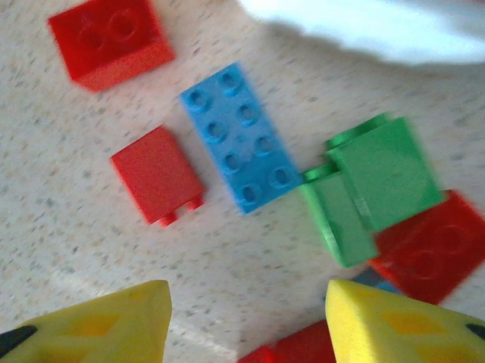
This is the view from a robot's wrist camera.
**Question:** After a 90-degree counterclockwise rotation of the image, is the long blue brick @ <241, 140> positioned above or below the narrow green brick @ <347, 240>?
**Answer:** below

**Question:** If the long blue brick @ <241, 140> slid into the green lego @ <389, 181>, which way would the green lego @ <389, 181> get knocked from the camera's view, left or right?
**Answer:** right

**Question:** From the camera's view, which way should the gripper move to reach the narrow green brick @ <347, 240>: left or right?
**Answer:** right

